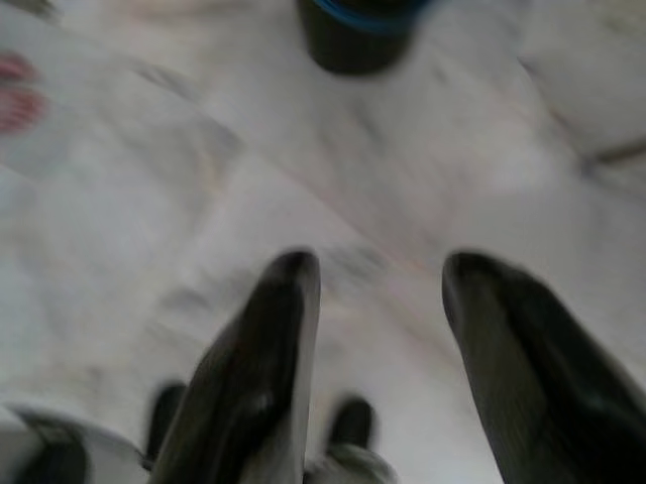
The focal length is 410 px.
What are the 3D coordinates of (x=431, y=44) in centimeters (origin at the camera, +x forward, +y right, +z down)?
(85.2, 23.0, -40.3)

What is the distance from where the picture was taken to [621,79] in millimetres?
820

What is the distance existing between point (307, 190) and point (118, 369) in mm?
439

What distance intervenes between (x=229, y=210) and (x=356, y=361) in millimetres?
345

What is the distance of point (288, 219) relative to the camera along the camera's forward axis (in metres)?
0.726

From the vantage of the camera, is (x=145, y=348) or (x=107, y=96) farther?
(x=107, y=96)

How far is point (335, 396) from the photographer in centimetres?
62.3

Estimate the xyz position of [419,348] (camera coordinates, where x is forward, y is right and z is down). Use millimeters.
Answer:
(632, 152, 174)

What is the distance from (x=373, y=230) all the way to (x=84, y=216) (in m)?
0.555

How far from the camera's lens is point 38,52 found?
0.889 metres

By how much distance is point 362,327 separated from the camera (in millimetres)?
650

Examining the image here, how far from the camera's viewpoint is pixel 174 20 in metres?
0.886

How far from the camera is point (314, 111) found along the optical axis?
82.0cm

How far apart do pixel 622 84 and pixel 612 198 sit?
9.56 inches

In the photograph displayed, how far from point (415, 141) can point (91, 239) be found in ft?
2.113

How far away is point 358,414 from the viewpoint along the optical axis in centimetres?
60.9

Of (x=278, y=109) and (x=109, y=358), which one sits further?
(x=278, y=109)

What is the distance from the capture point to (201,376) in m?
0.061

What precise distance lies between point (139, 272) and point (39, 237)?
0.803ft

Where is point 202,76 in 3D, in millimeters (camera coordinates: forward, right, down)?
(846, -248, -334)

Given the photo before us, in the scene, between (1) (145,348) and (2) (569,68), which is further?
(2) (569,68)
